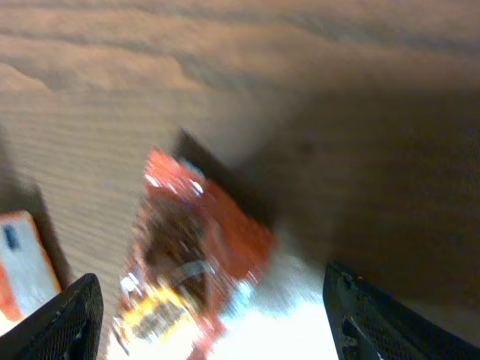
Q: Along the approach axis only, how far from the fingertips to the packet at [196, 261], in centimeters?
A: 1.1 cm
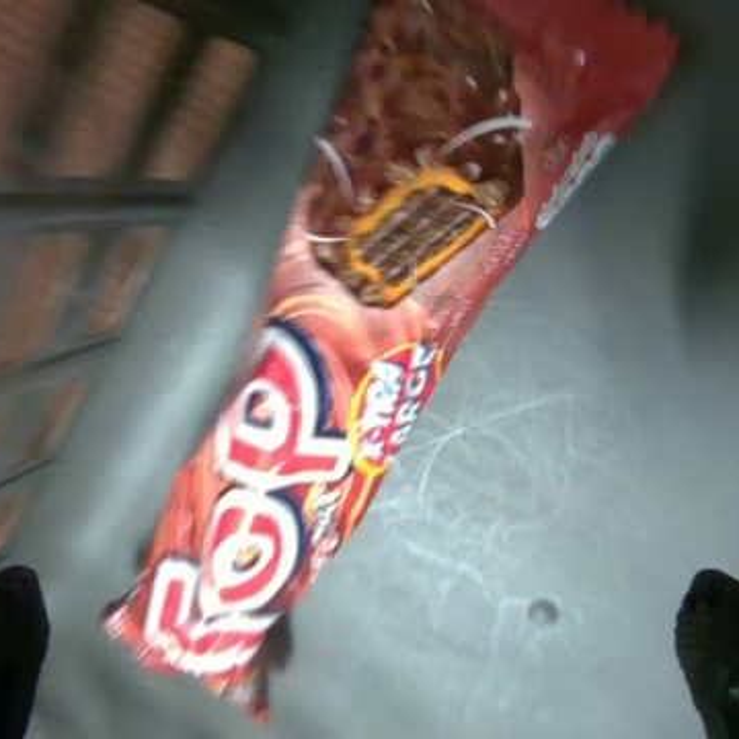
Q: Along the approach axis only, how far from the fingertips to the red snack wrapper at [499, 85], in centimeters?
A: 5.3 cm
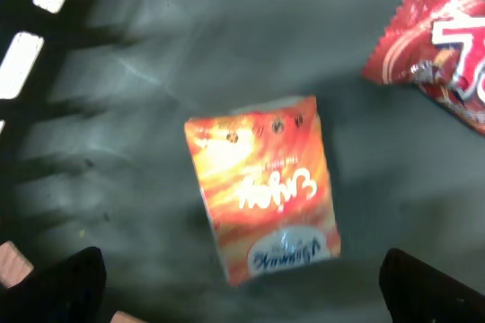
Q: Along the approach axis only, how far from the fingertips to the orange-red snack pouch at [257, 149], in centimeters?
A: 2.8 cm
